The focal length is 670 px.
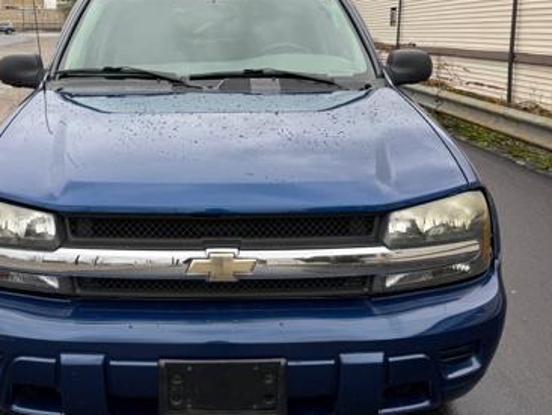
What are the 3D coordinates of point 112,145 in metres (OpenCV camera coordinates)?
(-0.54, -0.20, 2.17)

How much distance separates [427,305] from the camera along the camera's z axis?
2.07 metres

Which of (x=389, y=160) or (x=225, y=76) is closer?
(x=389, y=160)

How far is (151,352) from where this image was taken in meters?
1.87

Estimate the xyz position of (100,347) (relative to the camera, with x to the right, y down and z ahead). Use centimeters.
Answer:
(-49, 39, 186)

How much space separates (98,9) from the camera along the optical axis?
3.45 m

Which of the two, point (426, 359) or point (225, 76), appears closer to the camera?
point (426, 359)

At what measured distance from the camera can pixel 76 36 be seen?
3.30 meters

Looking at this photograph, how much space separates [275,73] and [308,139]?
0.85m

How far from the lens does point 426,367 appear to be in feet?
6.65

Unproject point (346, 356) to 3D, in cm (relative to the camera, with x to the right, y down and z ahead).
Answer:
(19, 41, 193)

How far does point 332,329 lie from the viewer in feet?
6.38

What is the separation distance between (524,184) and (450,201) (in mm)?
4857

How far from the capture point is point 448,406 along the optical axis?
112 inches

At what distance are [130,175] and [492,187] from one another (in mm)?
5040

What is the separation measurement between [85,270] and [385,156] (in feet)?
3.32

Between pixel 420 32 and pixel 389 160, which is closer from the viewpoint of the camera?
pixel 389 160

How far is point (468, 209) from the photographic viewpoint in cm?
216

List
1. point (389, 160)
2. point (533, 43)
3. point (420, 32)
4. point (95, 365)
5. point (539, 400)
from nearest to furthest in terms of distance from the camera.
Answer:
1. point (95, 365)
2. point (389, 160)
3. point (539, 400)
4. point (533, 43)
5. point (420, 32)

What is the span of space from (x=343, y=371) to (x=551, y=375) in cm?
161

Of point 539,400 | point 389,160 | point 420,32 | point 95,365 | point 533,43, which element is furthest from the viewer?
point 420,32

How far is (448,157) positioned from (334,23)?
58.2 inches

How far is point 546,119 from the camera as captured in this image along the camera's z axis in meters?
7.16
